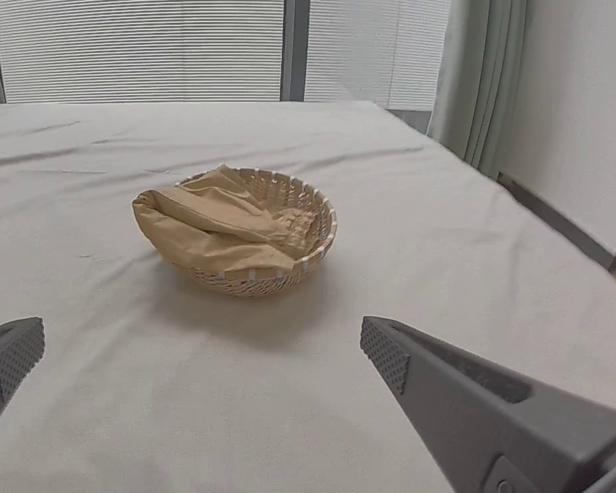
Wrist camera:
The spot at pixel x=343, y=141 is how far from the camera?

around 1028 mm

What's the distance to the spot at pixel x=249, y=433 from the camera position?

around 342 mm

How far from the camera would you say the spot at pixel x=113, y=235 is?

around 536 mm

Need to know if the spot at pixel x=99, y=446 is further from the camera than the spot at pixel x=128, y=369.

no

quick check: the spot at pixel x=165, y=47 or the spot at pixel x=76, y=137 closer to cam?

the spot at pixel x=76, y=137

Please give distance of the spot at pixel x=249, y=433 from the spot at pixel x=99, y=446.

around 146 mm

